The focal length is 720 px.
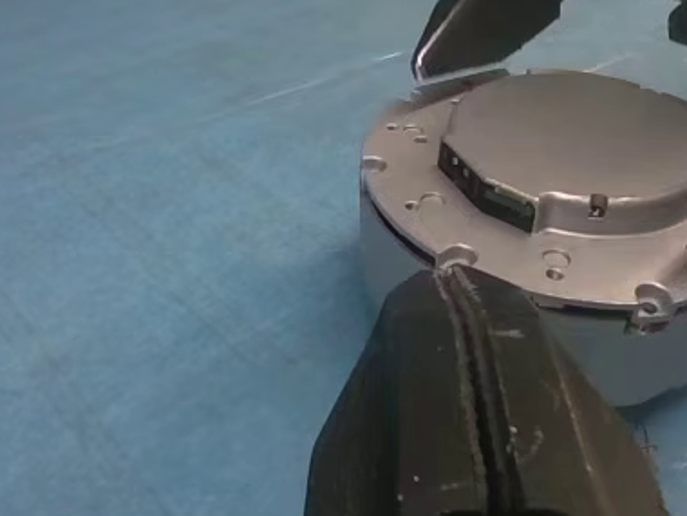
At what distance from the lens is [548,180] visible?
0.137 meters

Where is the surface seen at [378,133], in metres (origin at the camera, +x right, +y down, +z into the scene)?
(0.008, -0.029, 0.164)

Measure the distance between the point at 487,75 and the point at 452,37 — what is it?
0.016 meters

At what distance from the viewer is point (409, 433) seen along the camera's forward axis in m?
0.063

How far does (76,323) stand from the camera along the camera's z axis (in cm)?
18.0

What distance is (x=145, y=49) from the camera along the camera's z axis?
1.032ft

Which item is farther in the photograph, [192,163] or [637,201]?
[192,163]

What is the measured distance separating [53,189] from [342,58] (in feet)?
0.434

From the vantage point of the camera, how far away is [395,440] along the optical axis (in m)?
0.063

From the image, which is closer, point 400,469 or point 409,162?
point 400,469

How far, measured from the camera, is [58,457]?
0.489ft

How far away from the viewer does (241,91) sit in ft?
0.919

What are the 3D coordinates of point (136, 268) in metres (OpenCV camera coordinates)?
(-0.056, 0.003, 0.195)

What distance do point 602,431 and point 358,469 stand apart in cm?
2.4

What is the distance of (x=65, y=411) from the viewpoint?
0.158 metres

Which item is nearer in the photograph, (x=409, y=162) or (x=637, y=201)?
(x=637, y=201)

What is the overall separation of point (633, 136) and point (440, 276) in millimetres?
78

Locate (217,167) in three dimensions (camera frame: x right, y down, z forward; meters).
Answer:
(-0.041, -0.030, 0.235)

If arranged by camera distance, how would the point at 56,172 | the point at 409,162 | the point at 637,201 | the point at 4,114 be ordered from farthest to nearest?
the point at 4,114, the point at 56,172, the point at 409,162, the point at 637,201

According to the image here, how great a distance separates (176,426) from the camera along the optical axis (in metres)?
0.154

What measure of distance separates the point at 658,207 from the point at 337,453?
9.3 centimetres

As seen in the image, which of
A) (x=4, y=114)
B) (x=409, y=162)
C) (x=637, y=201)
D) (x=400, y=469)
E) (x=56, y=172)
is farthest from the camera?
(x=4, y=114)
